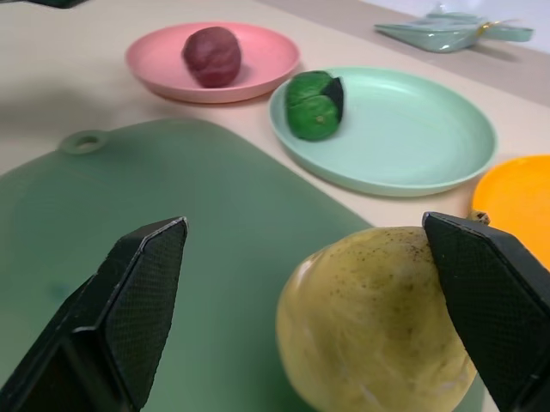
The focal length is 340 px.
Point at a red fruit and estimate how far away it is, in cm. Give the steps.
Position in the image: (210, 53)
Edges: (189, 70), (238, 45)
Size in pixels = sqrt((238 - 189)^2 + (70 - 45)^2) = 55 px
True size: about 5.7 cm
Depth = focal length * true size / size in pixels = 340 * 5.7 / 55 = 35.2 cm
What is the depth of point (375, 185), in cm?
24.1
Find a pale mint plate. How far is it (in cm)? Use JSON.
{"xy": [411, 137], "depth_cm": 30.4}
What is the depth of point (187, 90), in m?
0.32
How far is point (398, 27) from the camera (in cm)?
49.3
